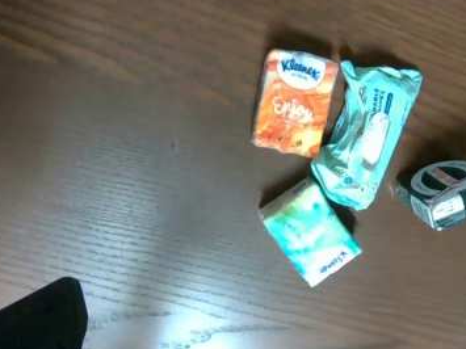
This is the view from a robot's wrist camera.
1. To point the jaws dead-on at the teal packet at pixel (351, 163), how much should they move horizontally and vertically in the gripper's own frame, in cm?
right 4.9 and down 7.9
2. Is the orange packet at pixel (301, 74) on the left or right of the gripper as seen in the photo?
right
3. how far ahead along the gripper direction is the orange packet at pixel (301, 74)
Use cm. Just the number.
23.6
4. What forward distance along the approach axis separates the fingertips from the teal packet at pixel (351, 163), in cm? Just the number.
22.1
